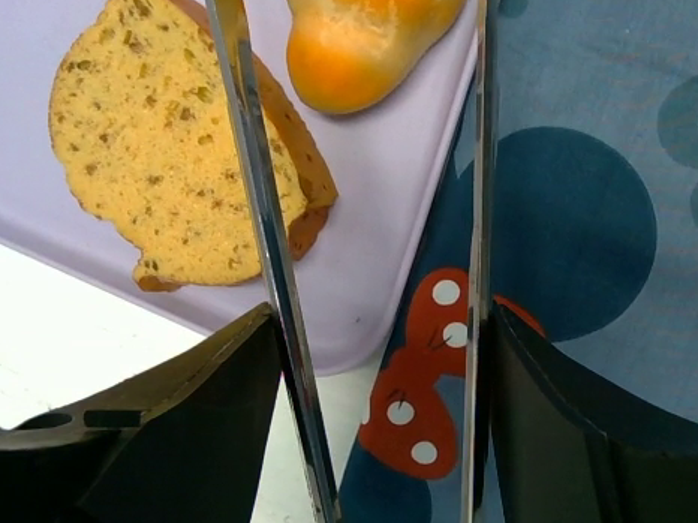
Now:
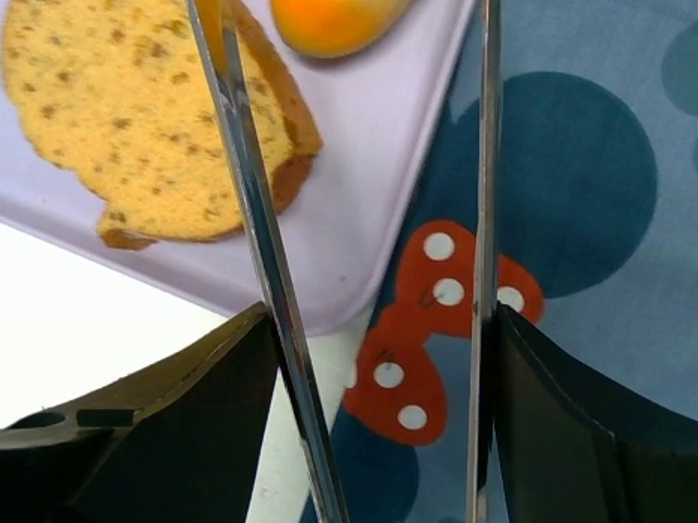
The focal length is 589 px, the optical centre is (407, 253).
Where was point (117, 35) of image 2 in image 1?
[150, 100]
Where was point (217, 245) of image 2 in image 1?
[240, 288]
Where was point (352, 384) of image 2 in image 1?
[366, 420]
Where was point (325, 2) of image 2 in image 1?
[335, 70]
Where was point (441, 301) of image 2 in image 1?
[449, 344]
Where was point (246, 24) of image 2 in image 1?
[266, 87]
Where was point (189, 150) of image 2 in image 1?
[214, 204]
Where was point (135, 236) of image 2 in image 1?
[167, 281]
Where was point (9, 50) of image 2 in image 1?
[57, 114]
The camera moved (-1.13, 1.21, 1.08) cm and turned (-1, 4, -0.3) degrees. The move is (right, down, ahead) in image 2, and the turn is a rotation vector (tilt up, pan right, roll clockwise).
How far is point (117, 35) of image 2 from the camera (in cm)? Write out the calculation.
In image 1: (150, 100)
Lens distortion: small
Without the rotation = (150, 100) rotated by (1, -4, 0.3) degrees = (99, 82)
Shift in y = 82 - 35 = 47 px
Pixels from centre = 82 - 253 = -171 px
Depth = (focal length * move down - pixels from centre * move ahead) / shift = (589 * 1.21 - (-171) * 1.08) / 47 = (712.69 - (-184.68)) / 47 = 897.37 / 47 = 19.1 cm
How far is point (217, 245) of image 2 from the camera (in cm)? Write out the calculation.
In image 1: (240, 288)
Lens distortion: small
Without the rotation = (240, 288) rotated by (1, -4, 0.3) degrees = (195, 277)
Shift in y = 277 - 245 = 32 px
Pixels from centre = 277 - 253 = 24 px
Depth = (focal length * move down - pixels from centre * move ahead) / shift = (589 * 1.21 - 24 * 1.08) / 32 = (712.69 - 25.92) / 32 = 686.77 / 32 = 21.5 cm
